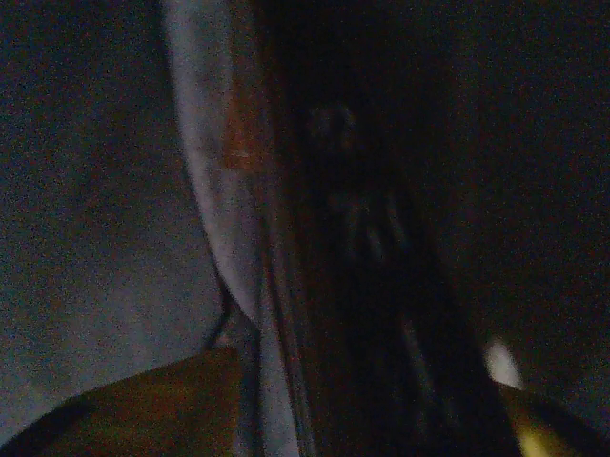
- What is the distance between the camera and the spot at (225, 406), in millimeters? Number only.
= 80
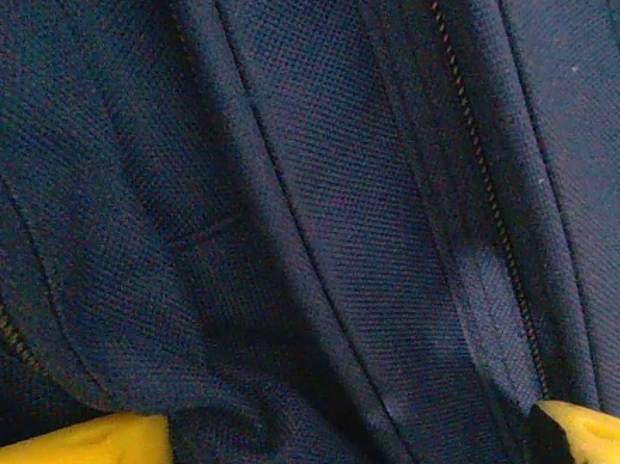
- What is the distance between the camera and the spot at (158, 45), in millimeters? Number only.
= 75
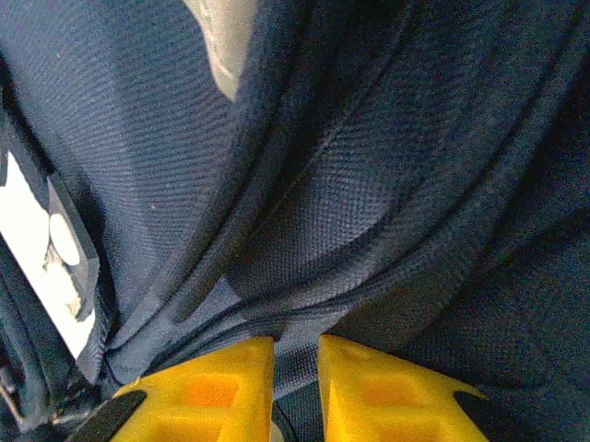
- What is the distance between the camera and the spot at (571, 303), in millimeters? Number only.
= 61
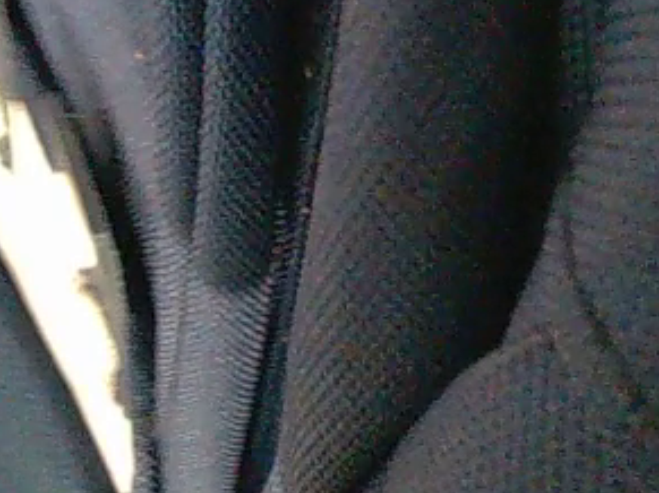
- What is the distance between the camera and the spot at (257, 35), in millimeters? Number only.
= 98
